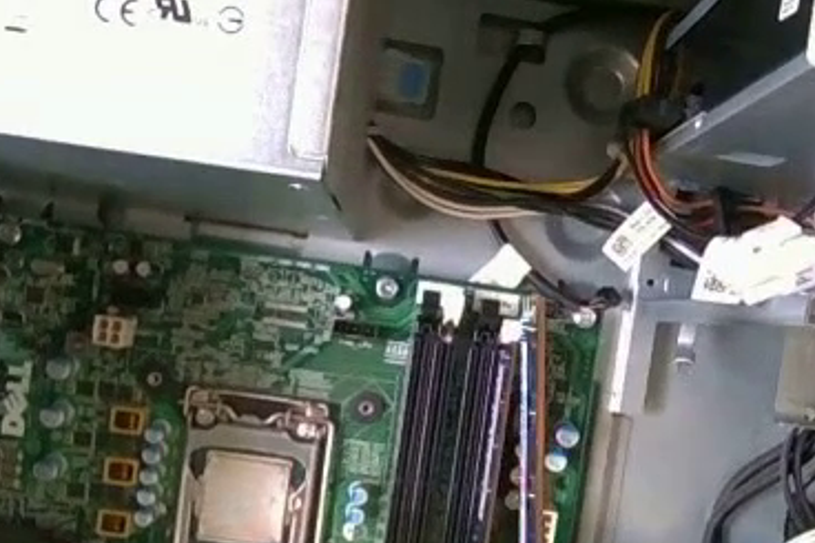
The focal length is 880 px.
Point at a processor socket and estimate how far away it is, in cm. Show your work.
Pixel: (260, 448)
Opposite edges: (181, 481), (322, 494)
Span in the image = sqrt((322 - 181)**2 + (494 - 481)**2) = 142 px
True span ~ 4.9 cm
Depth = focal length * true span / span in the image = 880 * 4.9 / 142 = 30.4 cm
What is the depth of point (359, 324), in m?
0.31
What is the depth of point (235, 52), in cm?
16.8
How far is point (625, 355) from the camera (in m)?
0.33
